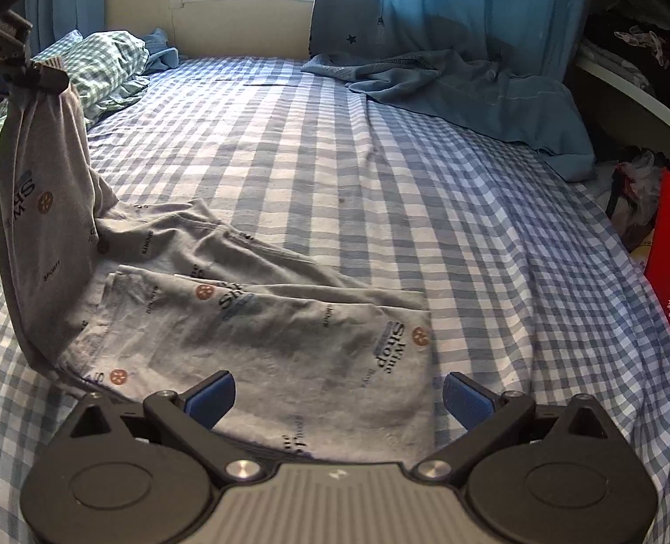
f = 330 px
- How much depth separates the blue checked bed sheet at <380, 167> from point <225, 88>? Give it in millimetres. Tell me briefly.
- Estimated 193 mm.
- Say how far point <236, 67> is from the blue checked bed sheet at <380, 167>. Give it in millimetres. Tell me briefly.
- That's roughly 693 mm.
- Depth check: which is nearer the camera, point <236, 67> or point <358, 241>? Tell me briefly.
- Should be point <358, 241>.
